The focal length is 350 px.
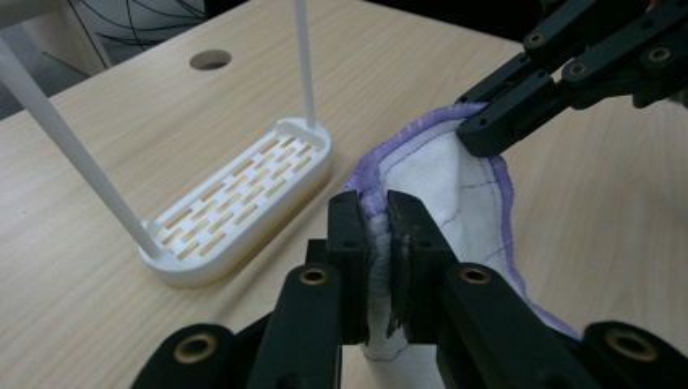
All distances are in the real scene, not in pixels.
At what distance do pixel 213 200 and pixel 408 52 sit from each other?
0.304 meters

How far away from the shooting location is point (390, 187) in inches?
4.26

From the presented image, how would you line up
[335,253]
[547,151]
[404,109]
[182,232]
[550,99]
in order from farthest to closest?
[404,109]
[547,151]
[182,232]
[550,99]
[335,253]

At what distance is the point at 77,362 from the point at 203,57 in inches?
14.06

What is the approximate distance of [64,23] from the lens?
132.0 centimetres

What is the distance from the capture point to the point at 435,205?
11.6 cm

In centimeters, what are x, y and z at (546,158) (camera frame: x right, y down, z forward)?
(18.2, -3.3, 31.6)

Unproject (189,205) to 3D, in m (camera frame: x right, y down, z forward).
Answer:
(-0.114, 0.008, 0.259)

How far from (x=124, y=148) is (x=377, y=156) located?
0.296 metres

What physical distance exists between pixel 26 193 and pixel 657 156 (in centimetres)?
54.4

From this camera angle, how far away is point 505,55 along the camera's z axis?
0.431 metres

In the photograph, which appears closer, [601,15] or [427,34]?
[601,15]

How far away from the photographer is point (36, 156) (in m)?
0.310

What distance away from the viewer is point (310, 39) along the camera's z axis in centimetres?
45.5

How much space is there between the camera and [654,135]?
33.7 cm

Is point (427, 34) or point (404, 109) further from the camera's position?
point (427, 34)

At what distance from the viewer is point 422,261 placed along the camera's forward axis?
7.1cm
